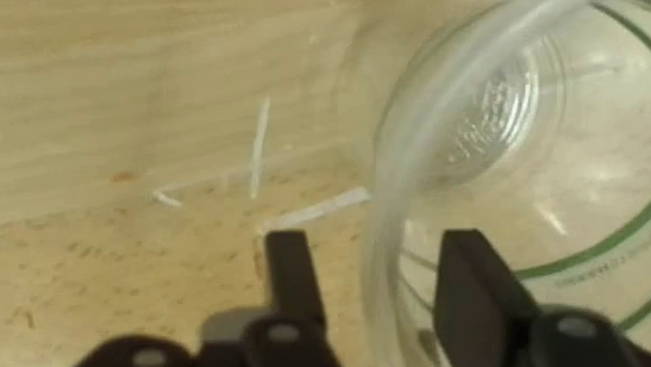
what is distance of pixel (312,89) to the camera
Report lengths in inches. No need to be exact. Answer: Its depth is about 9 in.
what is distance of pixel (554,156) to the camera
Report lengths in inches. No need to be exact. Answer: Its depth is about 10 in.
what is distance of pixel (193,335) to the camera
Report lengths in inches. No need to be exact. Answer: Its depth is about 10 in.
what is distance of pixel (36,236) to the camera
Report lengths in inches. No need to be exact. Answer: Its depth is about 9 in.
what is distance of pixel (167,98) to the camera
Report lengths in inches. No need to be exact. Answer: Its depth is about 9 in.
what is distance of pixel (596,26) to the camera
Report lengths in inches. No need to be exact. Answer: Its depth is about 10 in.
